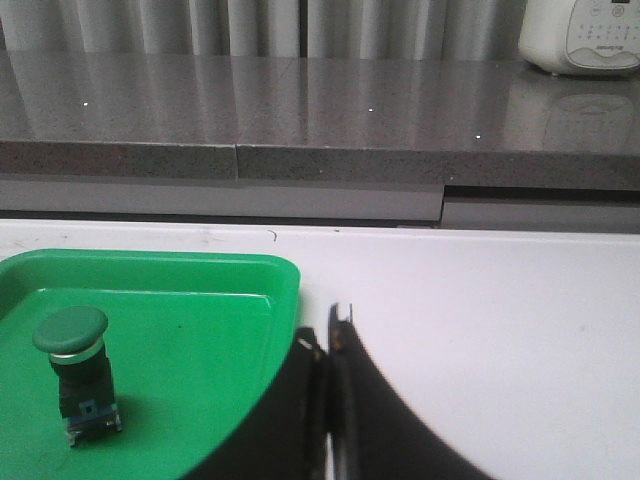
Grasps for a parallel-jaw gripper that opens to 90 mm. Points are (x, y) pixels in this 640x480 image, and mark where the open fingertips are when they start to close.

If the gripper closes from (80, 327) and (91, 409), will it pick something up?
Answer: Yes

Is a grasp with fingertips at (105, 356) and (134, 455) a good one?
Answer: No

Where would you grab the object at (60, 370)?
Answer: [[21, 384], [133, 348]]

